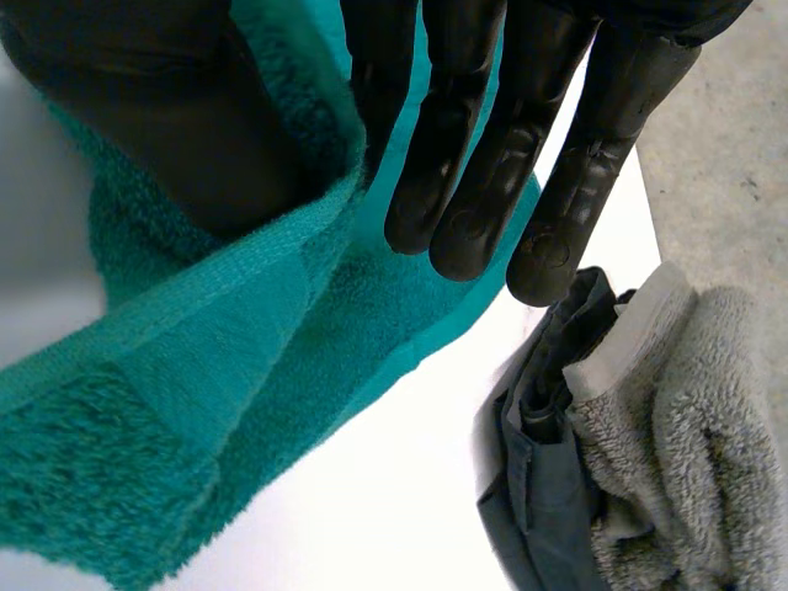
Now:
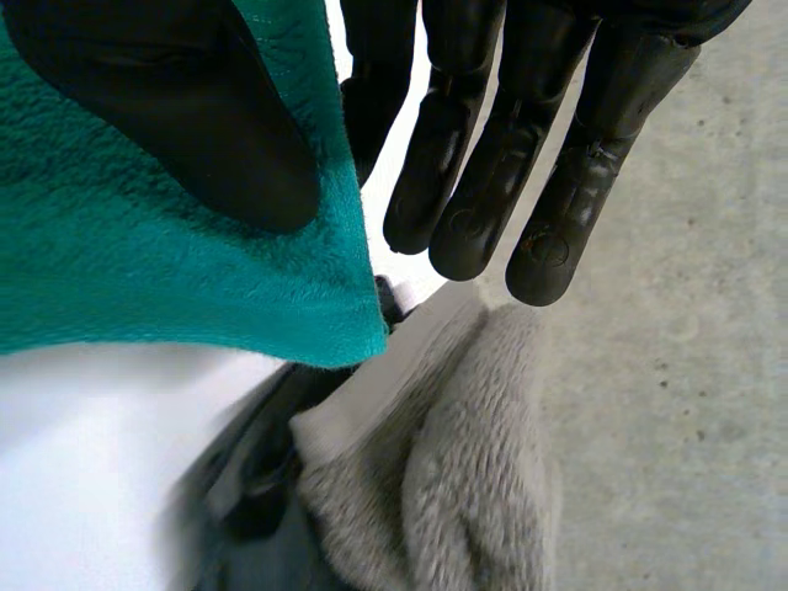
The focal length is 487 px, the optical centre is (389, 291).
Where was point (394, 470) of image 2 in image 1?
[642, 407]
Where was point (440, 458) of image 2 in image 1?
[688, 392]
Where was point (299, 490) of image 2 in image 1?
[570, 418]
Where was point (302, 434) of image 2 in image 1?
[575, 378]
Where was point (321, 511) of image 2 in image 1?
[590, 432]
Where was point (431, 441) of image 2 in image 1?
[675, 384]
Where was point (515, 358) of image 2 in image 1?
[735, 329]
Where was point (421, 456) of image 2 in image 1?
[670, 392]
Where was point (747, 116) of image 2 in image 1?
out of view
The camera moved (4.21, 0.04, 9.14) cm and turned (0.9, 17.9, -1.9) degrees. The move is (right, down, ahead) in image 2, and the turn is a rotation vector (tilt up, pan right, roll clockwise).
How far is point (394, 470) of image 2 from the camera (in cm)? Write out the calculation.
In image 1: (642, 407)
Lens distortion: small
With the camera's turn undone = (642, 407) rotated by (-0.9, -17.9, 1.9) degrees = (468, 408)
Disparity in x = 468 - 394 = 74 px
Pixels from centre = 468 - 389 = 79 px
Depth = (focal length * move right - pixels from centre * move ahead) / disparity = (487 * 4.21 - 79 * 9.14) / 74 = (2050.27 - 722.06) / 74 = 1328.21 / 74 = 17.9 cm
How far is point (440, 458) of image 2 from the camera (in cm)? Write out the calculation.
In image 1: (688, 392)
Lens distortion: small
With the camera's turn undone = (688, 392) rotated by (-0.9, -17.9, 1.9) degrees = (505, 394)
Disparity in x = 505 - 440 = 65 px
Pixels from centre = 505 - 389 = 116 px
Depth = (focal length * move right - pixels from centre * move ahead) / disparity = (487 * 4.21 - 116 * 9.14) / 65 = (2050.27 - 1060.24) / 65 = 990.03 / 65 = 15.2 cm
